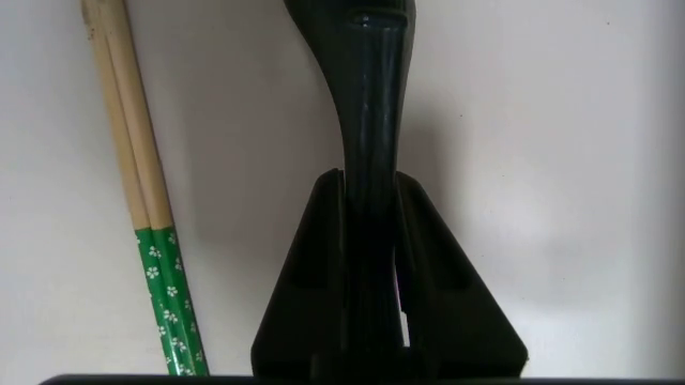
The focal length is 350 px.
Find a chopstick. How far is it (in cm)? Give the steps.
Pixel: (105, 19)
Edges: (124, 192), (164, 183)
Size in pixels = √((164 − 124)² + (192 − 183)²) = 41 px
Physical size ≈ 1.6 cm
Distance = focal length × physical size ÷ size in pixels = 350 × 1.6 ÷ 41 = 13.7 cm
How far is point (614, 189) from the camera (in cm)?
14.9
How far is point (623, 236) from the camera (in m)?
0.150
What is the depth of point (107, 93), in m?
0.138
